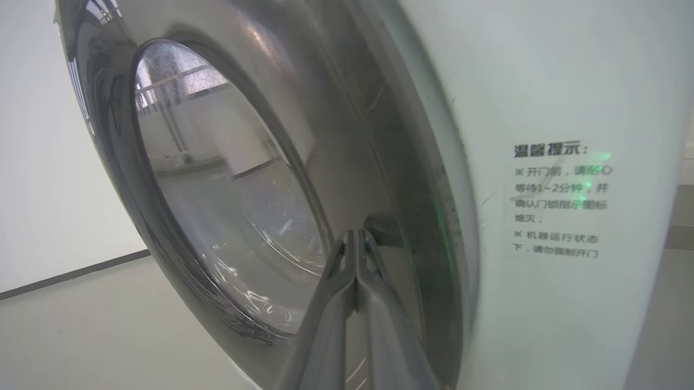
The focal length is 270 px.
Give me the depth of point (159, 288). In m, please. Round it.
Depth: 1.00 m.

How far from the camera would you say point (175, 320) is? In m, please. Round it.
Roughly 0.83 m.

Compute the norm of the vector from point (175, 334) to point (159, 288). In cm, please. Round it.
Close to 31 cm.

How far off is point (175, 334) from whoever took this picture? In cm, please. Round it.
That's 77 cm.

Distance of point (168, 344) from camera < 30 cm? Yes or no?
no

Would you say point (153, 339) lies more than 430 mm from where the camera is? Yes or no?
yes

